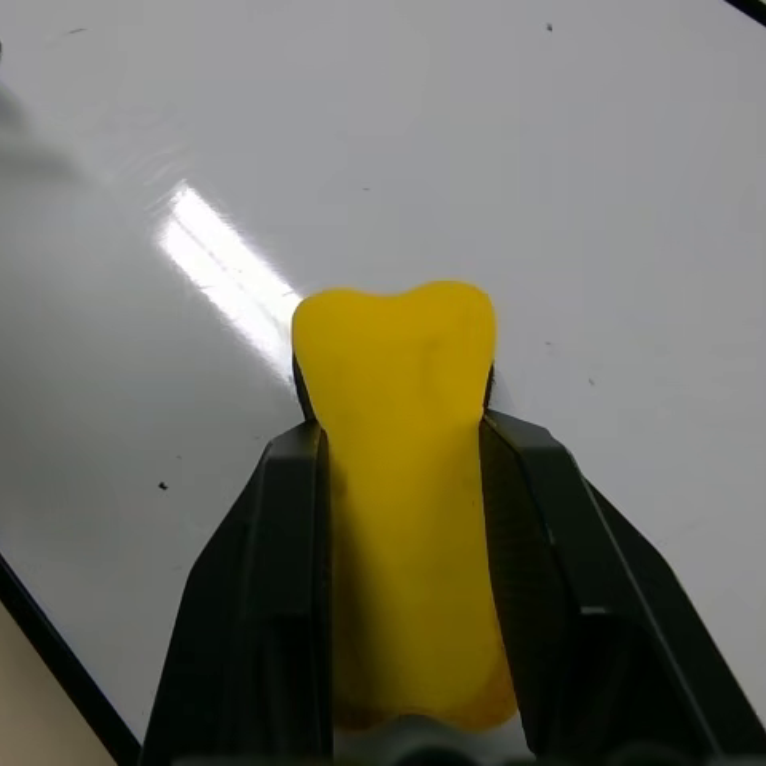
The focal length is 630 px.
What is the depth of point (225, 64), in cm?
14.9
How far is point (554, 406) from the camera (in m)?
0.125
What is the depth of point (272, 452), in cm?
8.7
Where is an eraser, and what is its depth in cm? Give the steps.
Pixel: (399, 463)
Endpoints: (393, 296), (414, 712)
Size in pixels = sqrt((414 - 393)^2 + (712 - 296)^2) = 417 px
Physical size: about 6.3 cm
Distance from the camera = focal length * physical size / size in pixels = 630 * 6.3 / 417 = 9.5 cm
